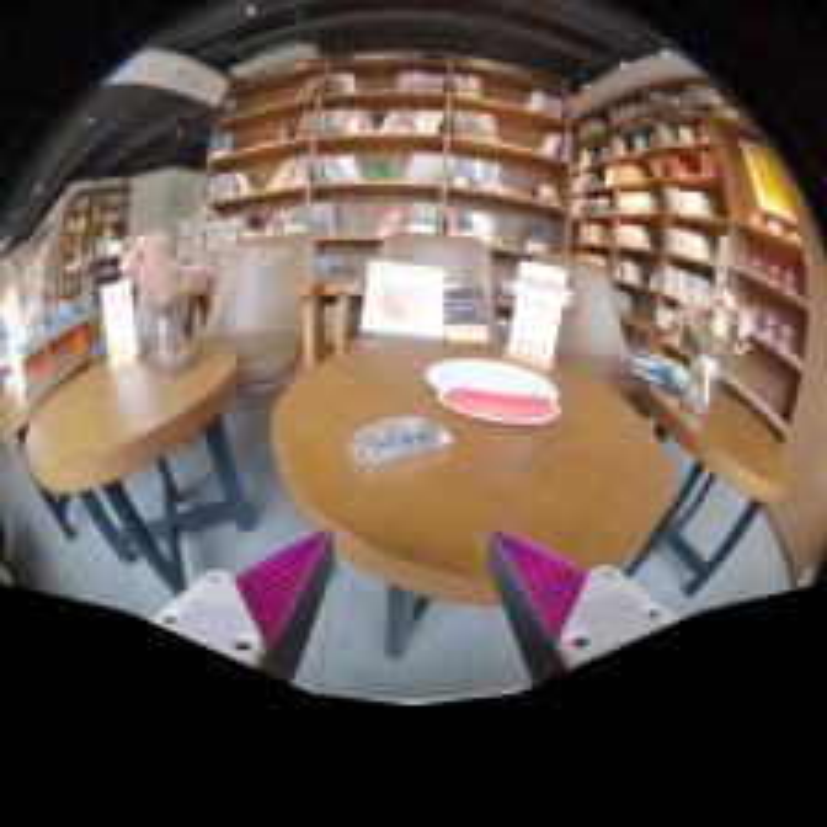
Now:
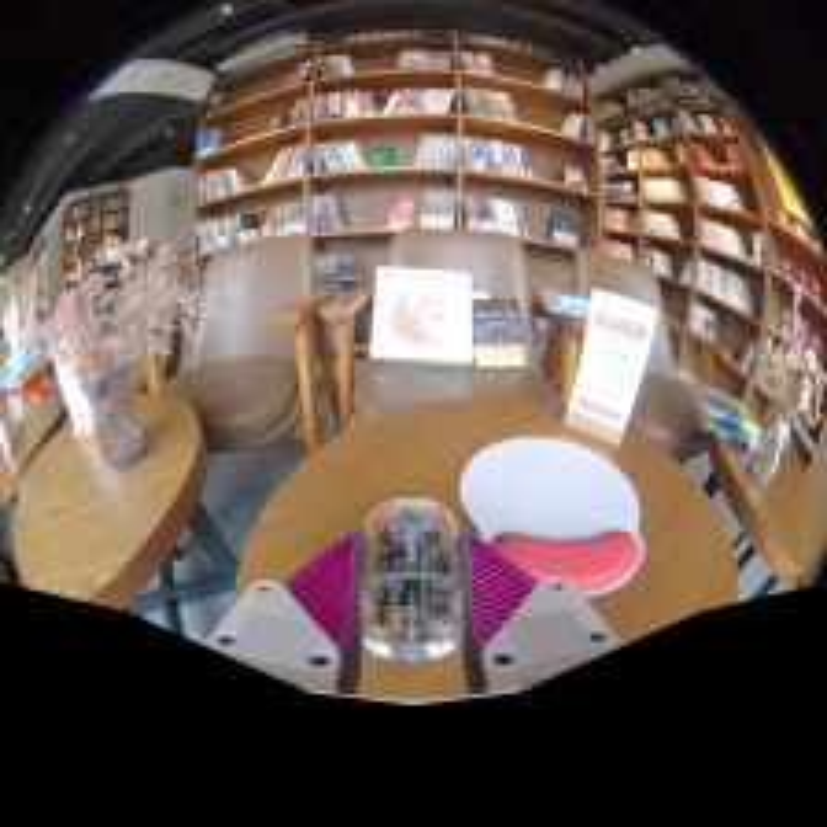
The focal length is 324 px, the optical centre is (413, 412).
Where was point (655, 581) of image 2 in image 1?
[571, 429]
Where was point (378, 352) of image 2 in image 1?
[367, 326]
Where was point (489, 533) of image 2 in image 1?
[445, 389]
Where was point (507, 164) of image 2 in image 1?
[486, 180]
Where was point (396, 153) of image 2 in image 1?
[389, 168]
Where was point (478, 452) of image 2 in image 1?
[439, 362]
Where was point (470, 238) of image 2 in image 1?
[447, 240]
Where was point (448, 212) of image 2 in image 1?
[431, 222]
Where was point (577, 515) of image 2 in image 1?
[507, 391]
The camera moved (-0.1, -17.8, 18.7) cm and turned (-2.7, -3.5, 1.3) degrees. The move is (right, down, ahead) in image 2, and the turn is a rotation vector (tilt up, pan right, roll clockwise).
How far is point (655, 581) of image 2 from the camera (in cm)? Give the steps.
In image 1: (571, 429)
Lens distortion: too large to triangulate
Estimated depth ≈ 22.7 cm
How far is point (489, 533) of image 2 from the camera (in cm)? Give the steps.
In image 1: (445, 389)
Lens distortion: too large to triangulate
Estimated depth ≈ 30.3 cm
